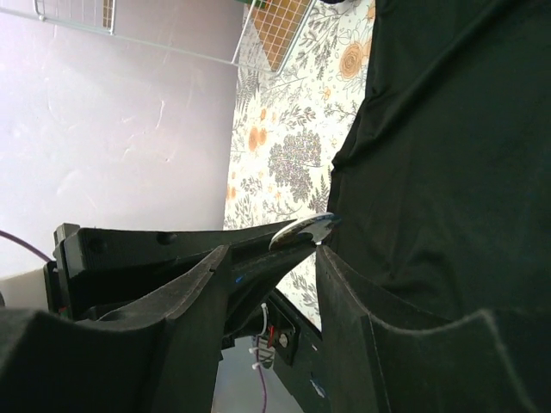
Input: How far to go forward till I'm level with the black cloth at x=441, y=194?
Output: The black cloth at x=441, y=194 is 11.1cm ahead.
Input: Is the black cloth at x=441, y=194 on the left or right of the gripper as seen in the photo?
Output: Looks like right.
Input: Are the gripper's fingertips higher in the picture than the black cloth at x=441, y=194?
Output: No.
